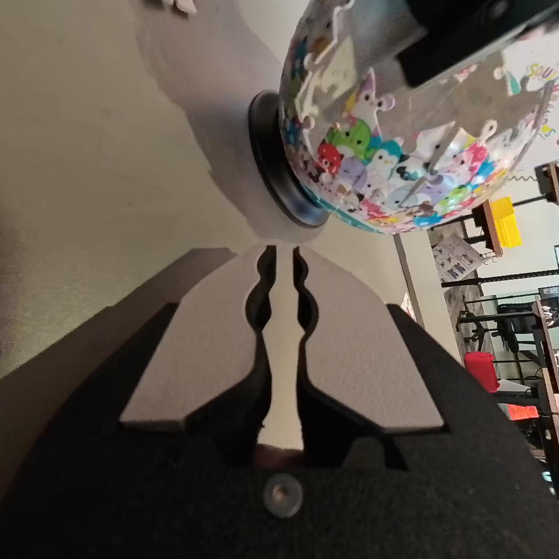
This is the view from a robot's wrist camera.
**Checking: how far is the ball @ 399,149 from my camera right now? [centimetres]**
Roughly 12.5 cm.

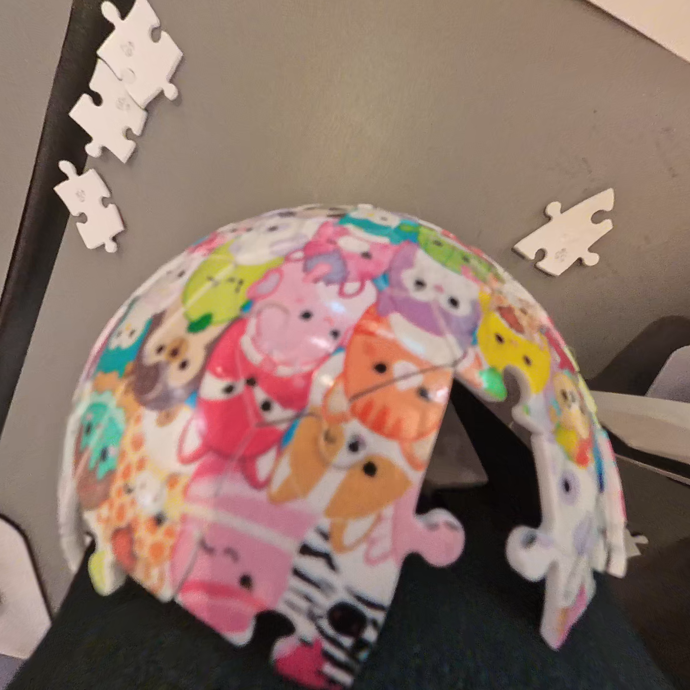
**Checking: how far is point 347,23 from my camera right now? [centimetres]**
Roughly 11.4 cm.

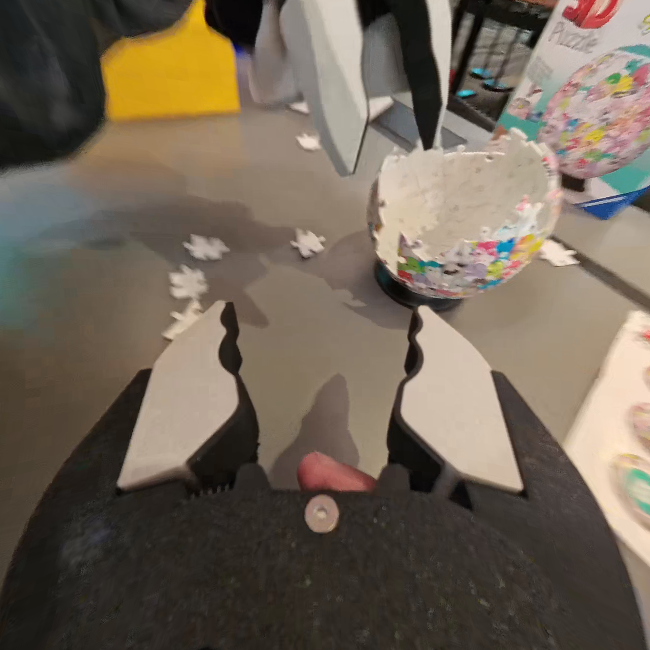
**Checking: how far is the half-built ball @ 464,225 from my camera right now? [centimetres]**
Roughly 24.8 cm.

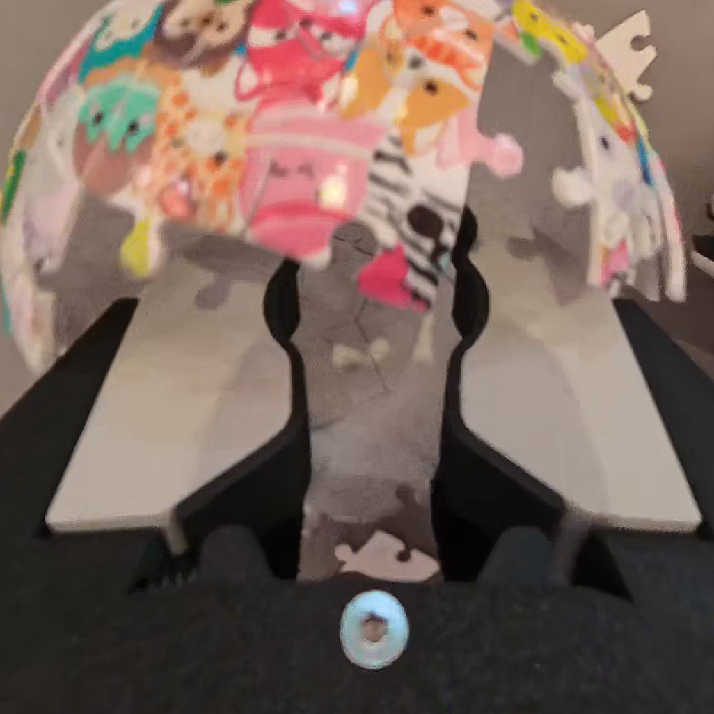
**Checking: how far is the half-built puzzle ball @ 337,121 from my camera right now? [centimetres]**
Roughly 6.1 cm.

